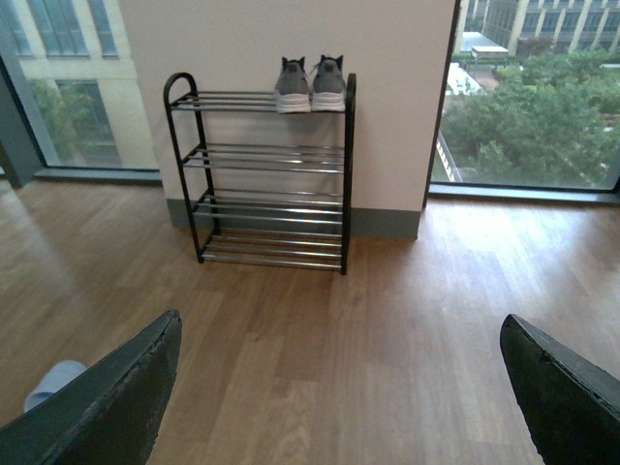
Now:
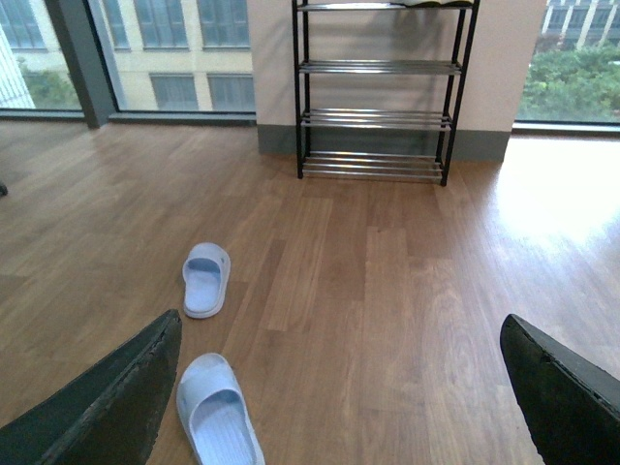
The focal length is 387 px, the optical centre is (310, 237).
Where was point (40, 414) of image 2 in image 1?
on the gripper
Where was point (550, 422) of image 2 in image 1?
on the gripper
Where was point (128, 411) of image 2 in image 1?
on the gripper
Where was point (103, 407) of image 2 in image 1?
on the gripper
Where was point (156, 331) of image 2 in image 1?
on the gripper
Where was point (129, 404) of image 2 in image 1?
on the gripper
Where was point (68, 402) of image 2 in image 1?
on the gripper
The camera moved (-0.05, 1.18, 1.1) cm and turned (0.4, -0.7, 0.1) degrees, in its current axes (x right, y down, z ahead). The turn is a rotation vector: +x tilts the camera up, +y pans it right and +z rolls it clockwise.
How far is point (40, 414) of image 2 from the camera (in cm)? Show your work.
Same point in image 1: it moves with the camera, so can't triangulate
Depth by eye ~ 6.4 cm
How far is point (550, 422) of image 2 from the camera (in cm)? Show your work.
Same point in image 1: it moves with the camera, so can't triangulate
Depth by eye ~ 8.1 cm
